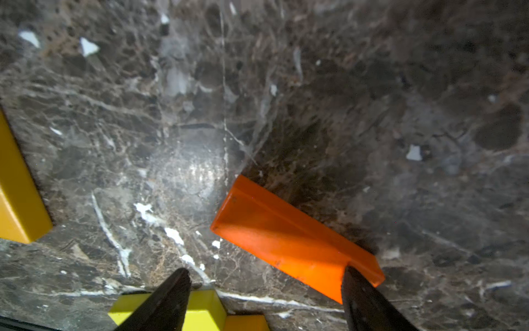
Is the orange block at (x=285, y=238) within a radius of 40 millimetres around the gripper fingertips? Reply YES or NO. YES
